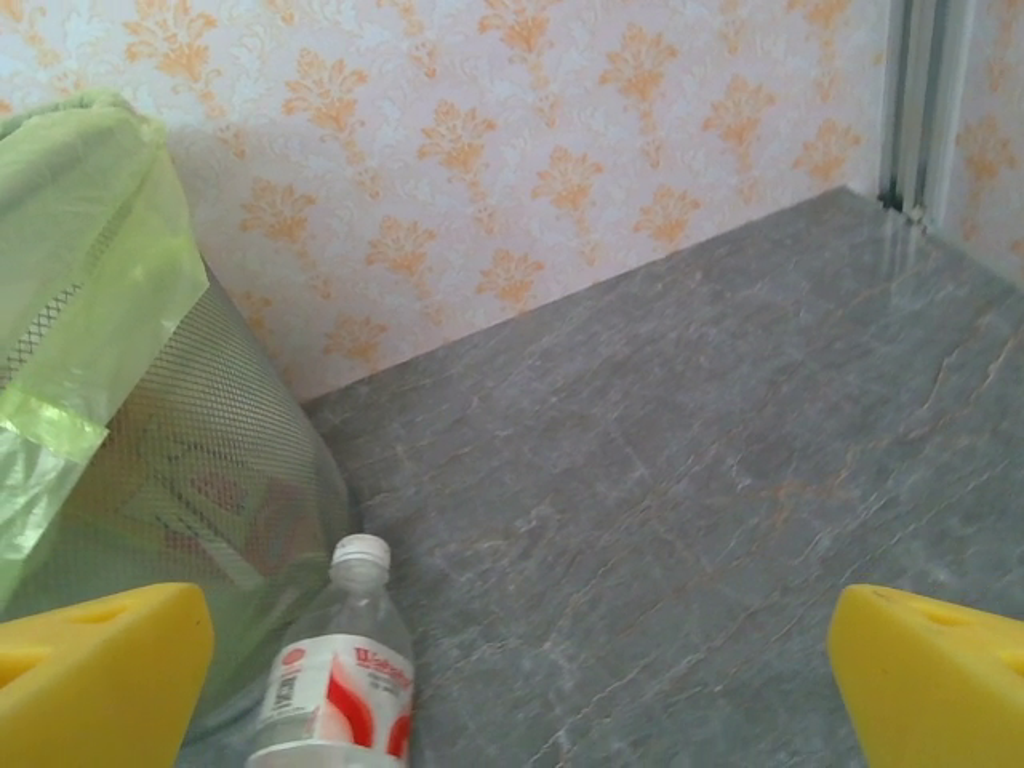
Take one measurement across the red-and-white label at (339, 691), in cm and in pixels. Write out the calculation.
True span: about 6.7 cm
Edge pixels: (273, 673), (410, 711)
Apparent span = sqrt((410 - 273)^2 + (711 - 673)^2) = 142 px
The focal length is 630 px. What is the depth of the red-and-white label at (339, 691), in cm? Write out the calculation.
Distance = focal length * true span / apparent span = 630 * 6.7 / 142 = 29.7 cm
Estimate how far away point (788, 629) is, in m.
0.294
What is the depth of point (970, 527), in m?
0.302
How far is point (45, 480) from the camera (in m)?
0.214
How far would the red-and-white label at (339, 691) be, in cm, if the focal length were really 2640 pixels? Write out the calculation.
Distance = focal length * true span / apparent span = 2640 * 6.7 / 142 = 124.6 cm
